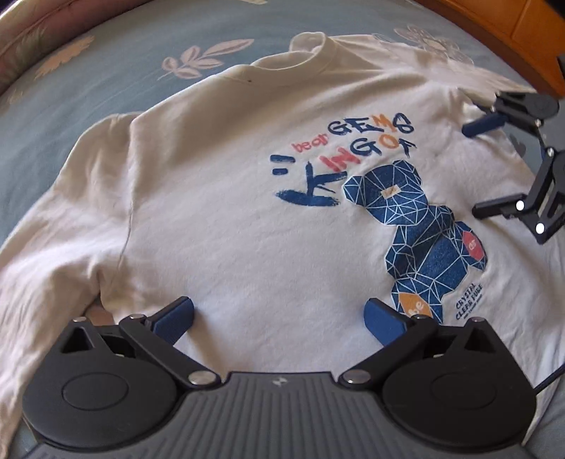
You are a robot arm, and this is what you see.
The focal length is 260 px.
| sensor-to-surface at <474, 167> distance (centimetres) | 19.6 |
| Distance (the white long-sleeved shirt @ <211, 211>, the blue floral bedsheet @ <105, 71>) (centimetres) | 30.2 |
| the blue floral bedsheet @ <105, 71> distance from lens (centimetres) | 25.0 |
